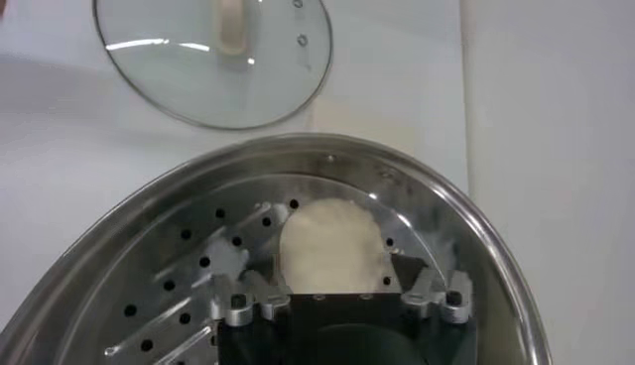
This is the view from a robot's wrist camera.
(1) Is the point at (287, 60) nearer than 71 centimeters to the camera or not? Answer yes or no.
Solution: yes
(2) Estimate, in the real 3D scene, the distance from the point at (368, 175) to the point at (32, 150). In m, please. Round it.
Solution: Somewhere around 0.34 meters.
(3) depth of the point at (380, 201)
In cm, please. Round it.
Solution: 25 centimeters, roughly.
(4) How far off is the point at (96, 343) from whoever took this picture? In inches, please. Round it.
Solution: 7 inches from the camera.
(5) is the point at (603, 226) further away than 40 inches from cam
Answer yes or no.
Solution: no
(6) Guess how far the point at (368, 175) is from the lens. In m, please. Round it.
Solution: Somewhere near 0.22 meters.
